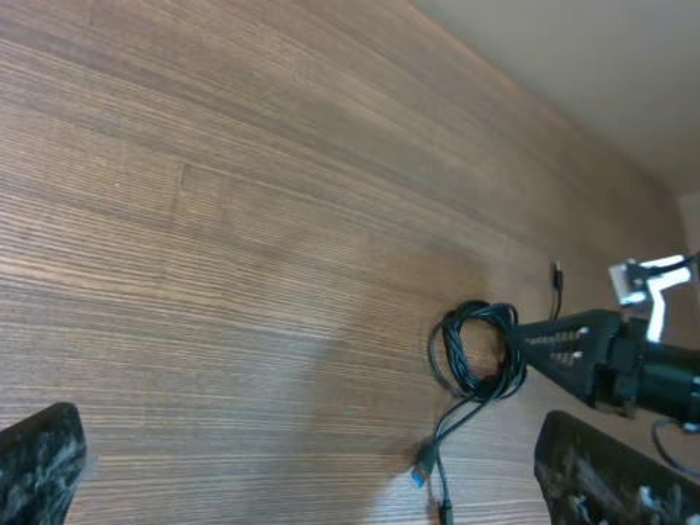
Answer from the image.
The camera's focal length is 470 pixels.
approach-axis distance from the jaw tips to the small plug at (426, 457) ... 20 cm
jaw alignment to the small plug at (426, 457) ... Right 9 cm / down 24 cm
